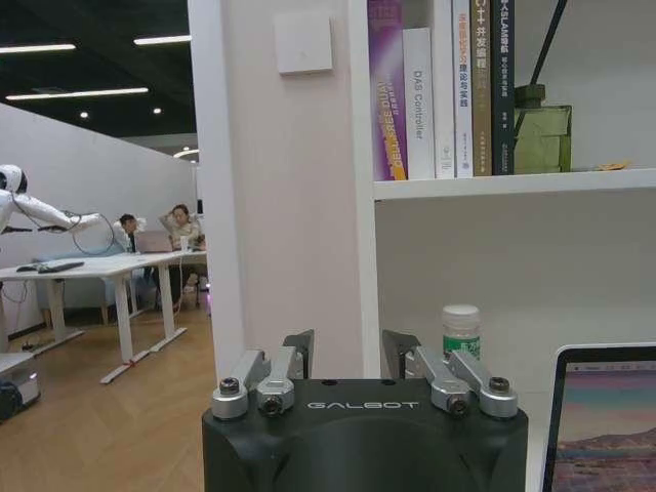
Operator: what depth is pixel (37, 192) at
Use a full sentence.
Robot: Measured from the camera, pixel (37, 192) is 372.9 cm away.
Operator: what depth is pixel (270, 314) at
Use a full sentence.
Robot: Measured from the camera, pixel (270, 314) is 68.4 cm away.
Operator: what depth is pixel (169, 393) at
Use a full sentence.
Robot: Measured from the camera, pixel (169, 393) is 237.0 cm away.
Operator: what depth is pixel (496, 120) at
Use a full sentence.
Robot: Measured from the camera, pixel (496, 120) is 44.4 cm away.
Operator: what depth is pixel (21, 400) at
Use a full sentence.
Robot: Measured from the camera, pixel (21, 400) is 219.9 cm away.
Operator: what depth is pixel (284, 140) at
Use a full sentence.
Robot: Measured from the camera, pixel (284, 140) is 65.0 cm away.
